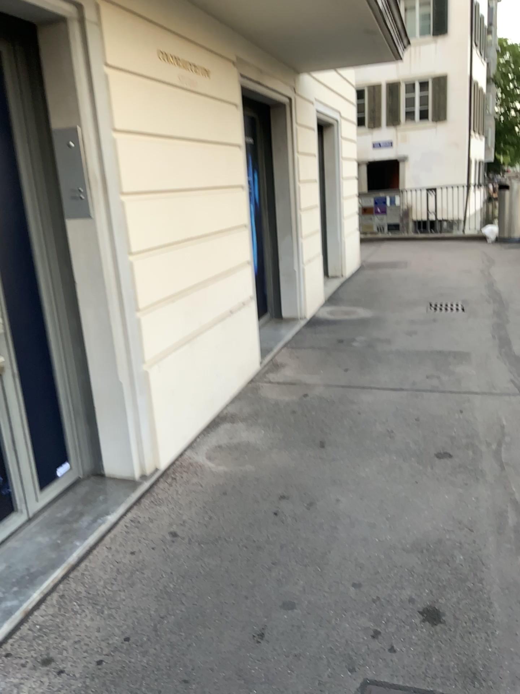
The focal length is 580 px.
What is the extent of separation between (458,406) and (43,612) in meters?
2.57

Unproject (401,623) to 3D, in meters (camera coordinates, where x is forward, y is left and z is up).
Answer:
(1.91, -0.46, -0.92)

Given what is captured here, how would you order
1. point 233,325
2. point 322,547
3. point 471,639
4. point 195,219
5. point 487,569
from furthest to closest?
point 233,325
point 195,219
point 322,547
point 487,569
point 471,639

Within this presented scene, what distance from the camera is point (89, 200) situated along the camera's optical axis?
2572mm

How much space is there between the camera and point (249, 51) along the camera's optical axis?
4340 millimetres

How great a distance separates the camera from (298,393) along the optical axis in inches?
158

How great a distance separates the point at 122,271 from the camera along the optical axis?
8.98ft

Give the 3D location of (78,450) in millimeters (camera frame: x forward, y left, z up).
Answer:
(2902, 912, -524)

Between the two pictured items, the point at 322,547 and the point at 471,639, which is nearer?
the point at 471,639

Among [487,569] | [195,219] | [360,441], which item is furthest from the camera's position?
[195,219]

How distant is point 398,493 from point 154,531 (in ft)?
3.64

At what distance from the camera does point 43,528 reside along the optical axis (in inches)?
99.0

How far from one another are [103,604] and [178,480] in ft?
2.95

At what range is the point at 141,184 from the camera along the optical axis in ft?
9.27

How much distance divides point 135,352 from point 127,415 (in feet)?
1.04

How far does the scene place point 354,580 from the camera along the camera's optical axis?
2127mm

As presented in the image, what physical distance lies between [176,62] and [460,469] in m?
2.61

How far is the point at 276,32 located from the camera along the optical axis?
4191 mm

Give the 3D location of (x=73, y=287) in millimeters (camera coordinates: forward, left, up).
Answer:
(2756, 892, 273)

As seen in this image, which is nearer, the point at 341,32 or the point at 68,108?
the point at 68,108

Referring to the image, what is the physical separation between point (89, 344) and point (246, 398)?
1.44m

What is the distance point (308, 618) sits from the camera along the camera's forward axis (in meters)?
1.96

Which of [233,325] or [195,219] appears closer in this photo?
[195,219]
